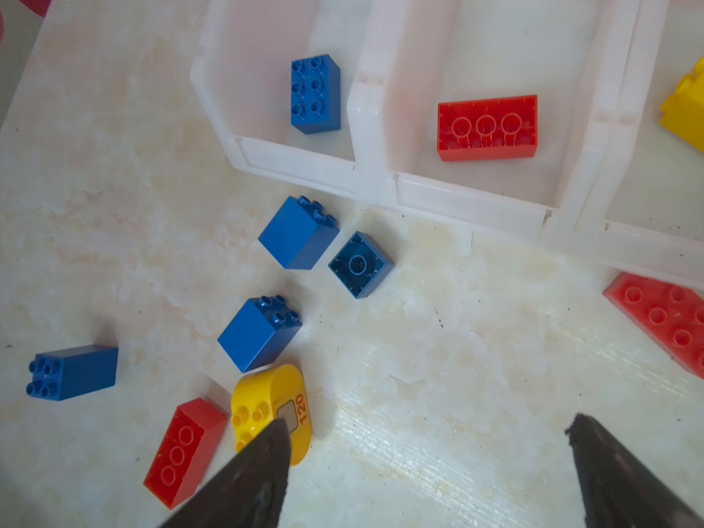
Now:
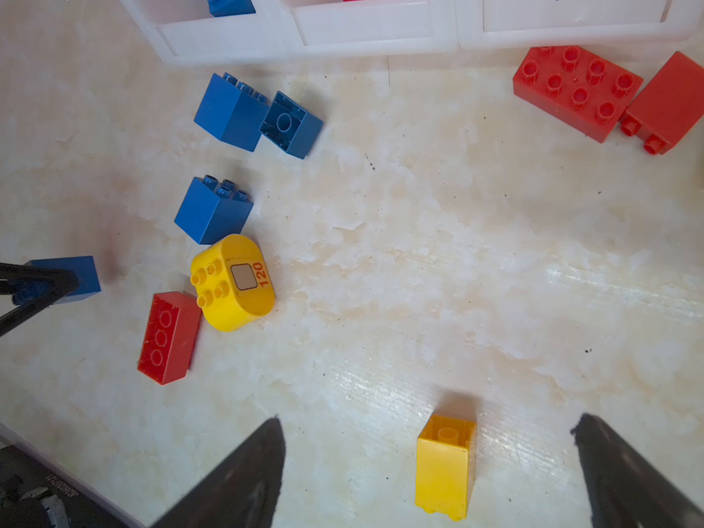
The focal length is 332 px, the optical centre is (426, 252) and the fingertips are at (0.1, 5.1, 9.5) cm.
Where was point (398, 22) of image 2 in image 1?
[507, 218]
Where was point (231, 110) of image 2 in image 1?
[304, 241]
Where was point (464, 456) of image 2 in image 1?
out of view
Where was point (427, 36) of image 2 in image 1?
[533, 238]
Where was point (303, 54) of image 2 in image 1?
[393, 207]
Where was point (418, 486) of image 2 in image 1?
out of view
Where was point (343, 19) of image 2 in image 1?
[449, 197]
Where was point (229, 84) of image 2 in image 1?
[306, 213]
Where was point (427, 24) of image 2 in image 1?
[538, 231]
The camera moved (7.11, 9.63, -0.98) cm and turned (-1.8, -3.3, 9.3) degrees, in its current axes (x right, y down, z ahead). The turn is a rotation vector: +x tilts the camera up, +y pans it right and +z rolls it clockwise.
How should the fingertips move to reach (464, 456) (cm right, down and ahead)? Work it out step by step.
Same point in image 1: out of view, so can't triangulate
Depth ≈ 19.2 cm
Right of the camera ≈ 2.2 cm
Down from the camera ≈ 11.0 cm
Offset = (right, down, depth) - fingertips = (2.2, 11.0, 19.2) - (0.1, 5.1, 9.5) = (2.1, 5.9, 9.7) cm
If I closed now, would that point be between the fingertips? no
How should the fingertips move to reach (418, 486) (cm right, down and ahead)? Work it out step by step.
Same point in image 1: out of view, so can't triangulate
Depth ≈ 20.0 cm
Right of the camera ≈ -0.5 cm
Down from the camera ≈ 13.2 cm
Offset = (right, down, depth) - fingertips = (-0.5, 13.2, 20.0) - (0.1, 5.1, 9.5) = (-0.6, 8.1, 10.5) cm
If I closed now, would that point be between the fingertips? no
